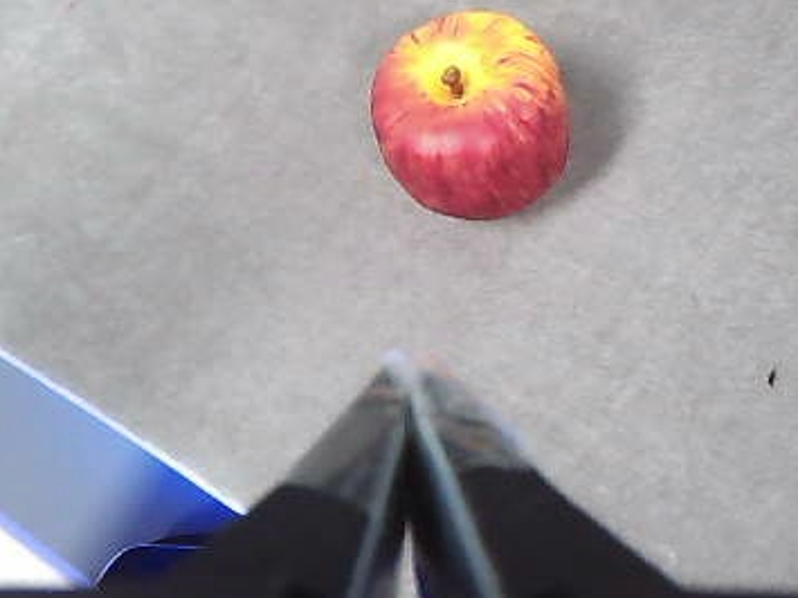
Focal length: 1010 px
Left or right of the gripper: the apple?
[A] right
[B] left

A

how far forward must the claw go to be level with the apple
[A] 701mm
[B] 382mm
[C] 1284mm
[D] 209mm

D

